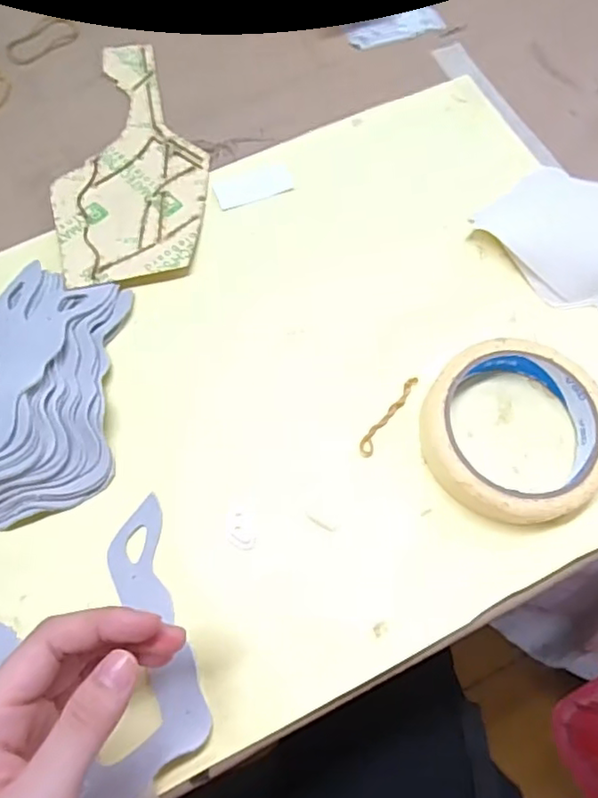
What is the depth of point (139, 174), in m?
0.403
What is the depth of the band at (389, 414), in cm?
34.2
